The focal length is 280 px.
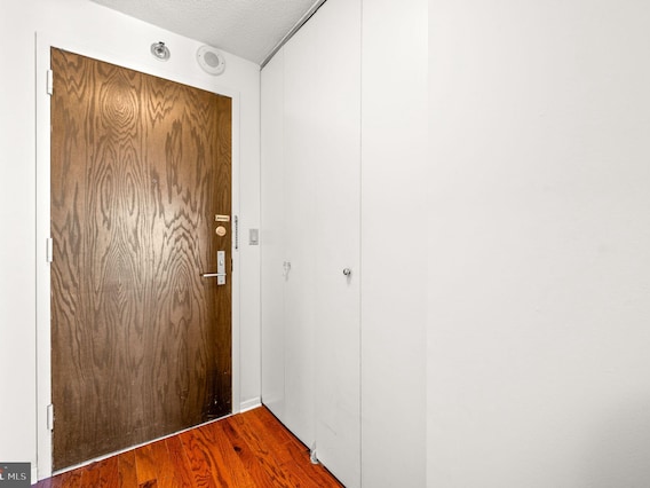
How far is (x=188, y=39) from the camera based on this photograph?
1837 mm

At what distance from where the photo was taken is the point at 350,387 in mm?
1370

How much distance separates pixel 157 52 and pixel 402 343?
7.18 feet

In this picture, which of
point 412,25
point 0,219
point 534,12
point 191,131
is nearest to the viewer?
point 534,12

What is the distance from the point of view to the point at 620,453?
44 centimetres

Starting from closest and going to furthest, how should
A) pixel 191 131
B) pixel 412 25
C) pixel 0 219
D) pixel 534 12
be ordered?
1. pixel 534 12
2. pixel 412 25
3. pixel 0 219
4. pixel 191 131

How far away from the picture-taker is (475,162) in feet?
2.03

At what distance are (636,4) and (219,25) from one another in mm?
1994

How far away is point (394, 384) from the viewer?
1.16 meters

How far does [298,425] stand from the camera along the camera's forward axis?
1.75m

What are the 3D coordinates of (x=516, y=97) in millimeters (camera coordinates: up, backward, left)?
(288, -559, -378)

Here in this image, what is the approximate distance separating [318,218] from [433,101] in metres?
0.95

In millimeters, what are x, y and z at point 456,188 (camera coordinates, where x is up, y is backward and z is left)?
(128, -650, -301)

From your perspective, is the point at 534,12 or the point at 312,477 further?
the point at 312,477

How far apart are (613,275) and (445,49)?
574 millimetres

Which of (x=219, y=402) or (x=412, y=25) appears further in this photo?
(x=219, y=402)

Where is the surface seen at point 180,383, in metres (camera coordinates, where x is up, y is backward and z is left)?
(-0.92, -1.81, 0.95)

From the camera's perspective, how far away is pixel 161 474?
1.47m

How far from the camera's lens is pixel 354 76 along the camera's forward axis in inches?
52.0

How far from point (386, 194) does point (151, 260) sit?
149 cm

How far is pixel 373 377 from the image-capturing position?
1249 millimetres

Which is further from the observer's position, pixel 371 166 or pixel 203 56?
pixel 203 56

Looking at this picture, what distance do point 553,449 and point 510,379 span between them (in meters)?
0.12
